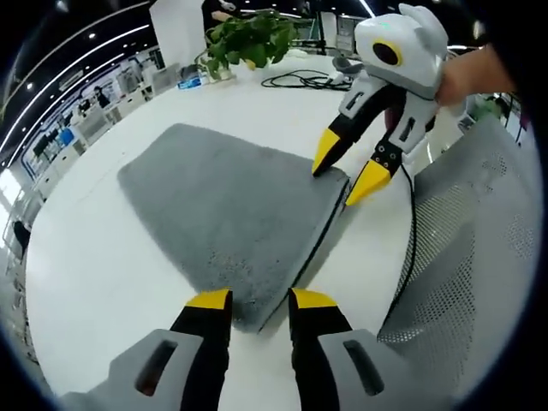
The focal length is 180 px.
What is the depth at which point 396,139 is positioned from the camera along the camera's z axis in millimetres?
117

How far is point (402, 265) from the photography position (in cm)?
13.8

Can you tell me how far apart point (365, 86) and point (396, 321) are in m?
0.22

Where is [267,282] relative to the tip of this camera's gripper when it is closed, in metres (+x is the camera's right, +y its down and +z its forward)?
(0.002, 0.007, 0.011)

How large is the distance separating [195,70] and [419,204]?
36.12 inches

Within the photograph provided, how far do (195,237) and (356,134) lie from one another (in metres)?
0.20

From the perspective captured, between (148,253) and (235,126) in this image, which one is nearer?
(148,253)

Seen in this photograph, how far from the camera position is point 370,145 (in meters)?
0.25

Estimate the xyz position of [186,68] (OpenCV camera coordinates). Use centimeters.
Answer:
(-39.3, -67.5, 60.8)

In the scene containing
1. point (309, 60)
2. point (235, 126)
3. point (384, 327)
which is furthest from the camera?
point (309, 60)

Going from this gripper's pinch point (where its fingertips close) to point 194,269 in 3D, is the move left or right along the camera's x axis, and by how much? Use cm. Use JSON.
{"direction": "left", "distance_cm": 6.5}

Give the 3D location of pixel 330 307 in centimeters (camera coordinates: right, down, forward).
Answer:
(3.1, 4.9, 7.6)

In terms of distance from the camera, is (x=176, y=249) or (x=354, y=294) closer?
(x=354, y=294)

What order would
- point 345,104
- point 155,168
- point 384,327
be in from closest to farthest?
point 384,327, point 345,104, point 155,168

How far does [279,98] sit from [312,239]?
397mm

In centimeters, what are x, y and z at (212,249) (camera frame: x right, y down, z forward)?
(-5.1, 3.8, 16.0)

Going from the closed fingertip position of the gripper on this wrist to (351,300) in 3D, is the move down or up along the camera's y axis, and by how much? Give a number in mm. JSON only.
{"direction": "down", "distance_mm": 28}

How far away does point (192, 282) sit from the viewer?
0.15m

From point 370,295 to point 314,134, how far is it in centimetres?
24.9

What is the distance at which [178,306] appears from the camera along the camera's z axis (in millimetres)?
139

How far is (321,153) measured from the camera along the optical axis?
6.70 inches

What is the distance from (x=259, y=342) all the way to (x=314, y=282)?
70mm

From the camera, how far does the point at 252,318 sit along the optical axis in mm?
120

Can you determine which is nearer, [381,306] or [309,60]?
[381,306]

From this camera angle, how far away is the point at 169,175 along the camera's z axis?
23.4 centimetres

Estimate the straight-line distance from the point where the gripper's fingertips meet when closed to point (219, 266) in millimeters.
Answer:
47

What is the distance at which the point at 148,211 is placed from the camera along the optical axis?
0.21 meters
